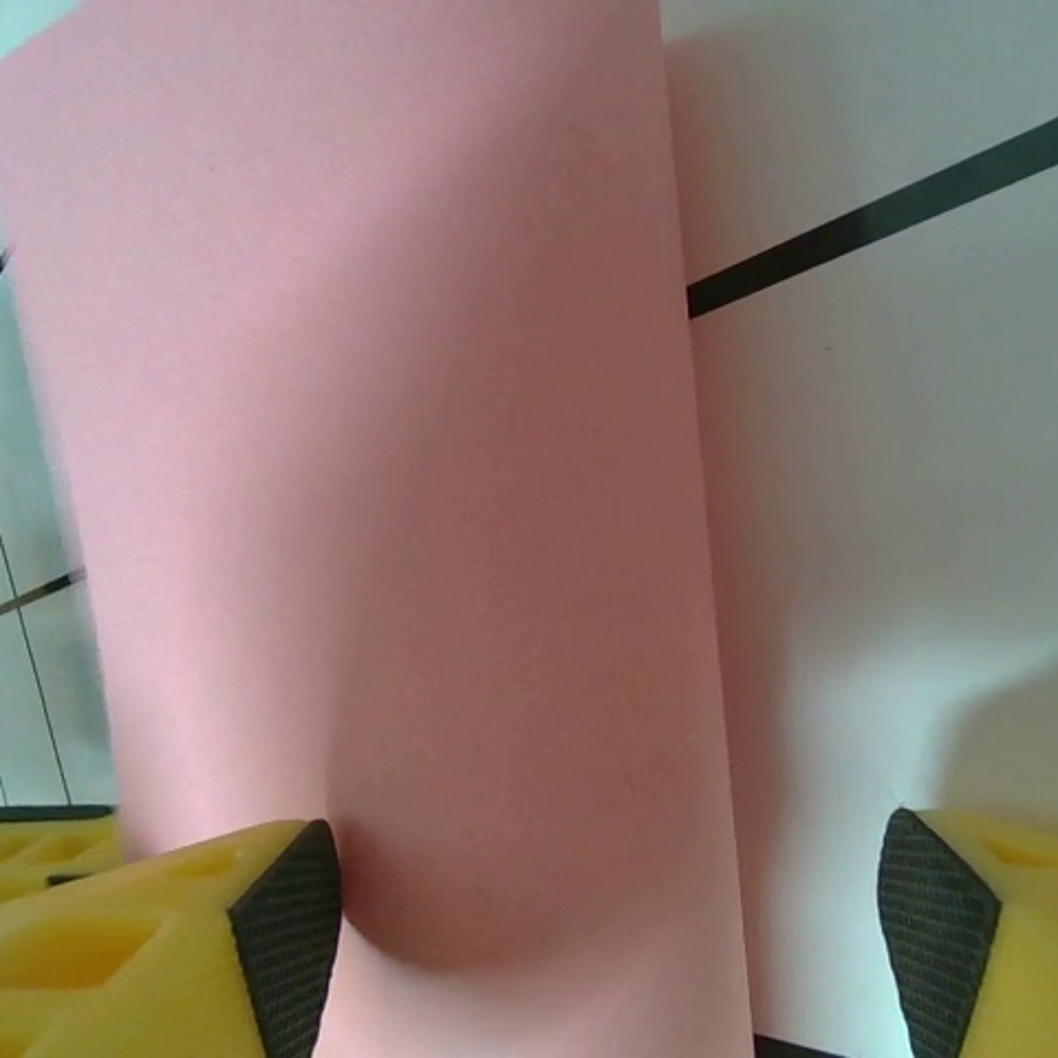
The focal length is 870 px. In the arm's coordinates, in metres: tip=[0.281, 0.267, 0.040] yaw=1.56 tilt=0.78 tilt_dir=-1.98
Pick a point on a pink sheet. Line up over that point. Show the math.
Pink sheet: pixel (349, 274)
Spot straight below the gripper: (675, 819)
Offset right in the image ~ -0.029 m
Offset up in the image ~ 0.062 m
Image right, in the arm's axes = (cos(yaw), sin(yaw)) = (cos(1.56), sin(1.56)) = (0.011, 1.000)
Image up, in the arm's axes = (-sin(yaw), cos(yaw)) = (-1.000, 0.011)
Move = offset right * image right + offset up * image up = -0.029 * (0.011, 1.000) + 0.062 * (-1.000, 0.011) = (-0.062, -0.028) m
Target = tip + move = (0.281, 0.267) + (-0.062, -0.028) = (0.219, 0.239) m
Length of the move = sqrt((-0.062)**2 + (-0.028)**2) = 0.068 m
Lined up before the move (within 0.02 m)? 0.068 >= 0.02, so no
